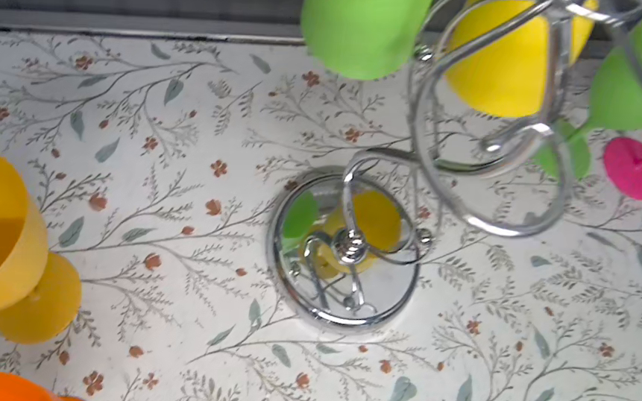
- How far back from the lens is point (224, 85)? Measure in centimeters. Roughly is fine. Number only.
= 53
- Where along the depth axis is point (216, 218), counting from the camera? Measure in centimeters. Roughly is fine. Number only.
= 47
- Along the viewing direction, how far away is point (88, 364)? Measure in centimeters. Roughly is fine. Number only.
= 39
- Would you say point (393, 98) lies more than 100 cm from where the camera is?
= nope
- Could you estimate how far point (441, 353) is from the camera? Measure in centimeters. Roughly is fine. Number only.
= 47
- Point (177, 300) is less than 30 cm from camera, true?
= nope
